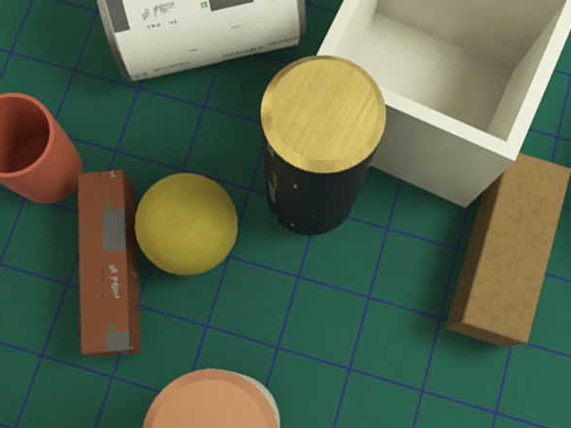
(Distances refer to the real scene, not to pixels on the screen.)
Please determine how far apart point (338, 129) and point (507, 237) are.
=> 13.9 cm.
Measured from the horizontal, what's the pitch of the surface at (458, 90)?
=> 0°.
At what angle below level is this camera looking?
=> 76°.
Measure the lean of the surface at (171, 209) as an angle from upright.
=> 81°.
